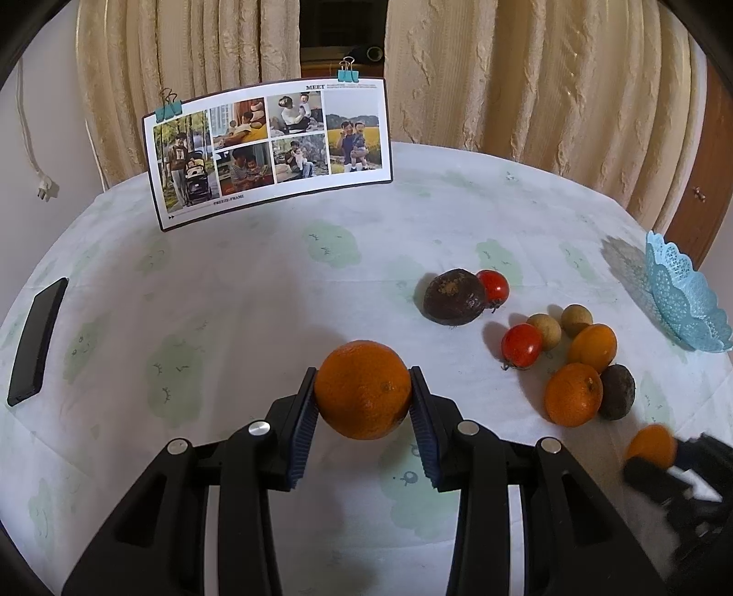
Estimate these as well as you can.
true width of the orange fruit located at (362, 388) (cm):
3.6
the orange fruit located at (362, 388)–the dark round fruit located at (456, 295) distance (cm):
10.9
